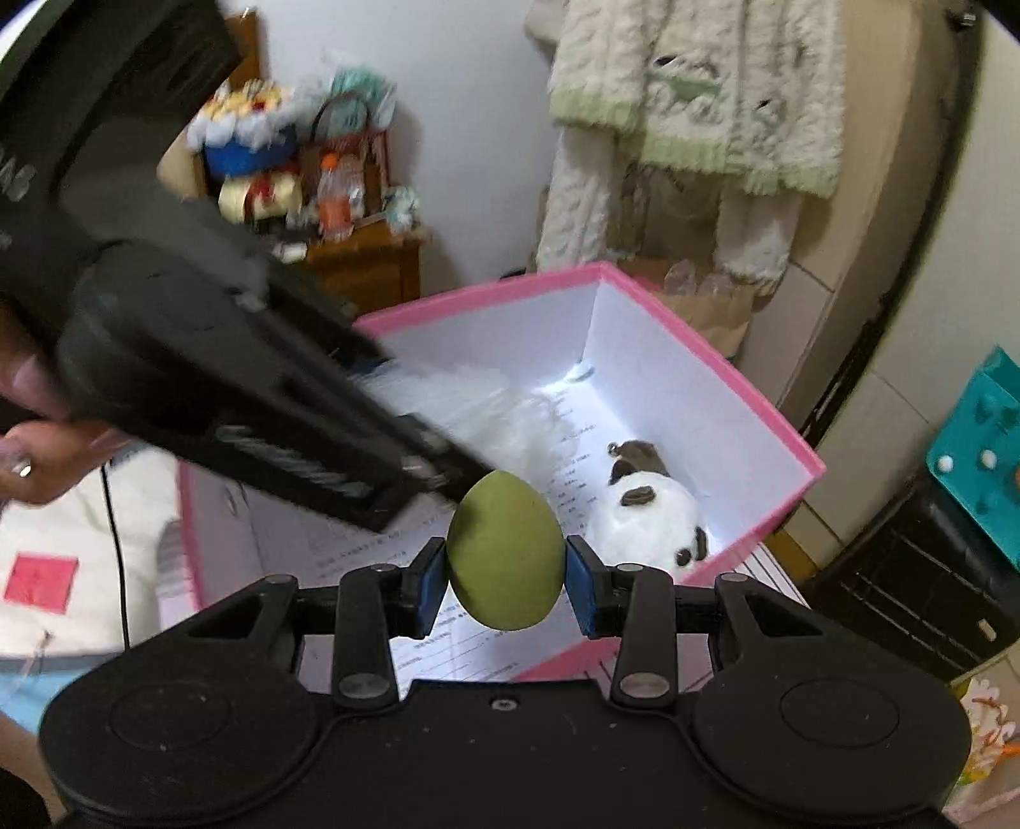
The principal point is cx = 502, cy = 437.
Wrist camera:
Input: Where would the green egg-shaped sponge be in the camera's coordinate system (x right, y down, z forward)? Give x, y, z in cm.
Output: (0.0, 2.6, 12.6)
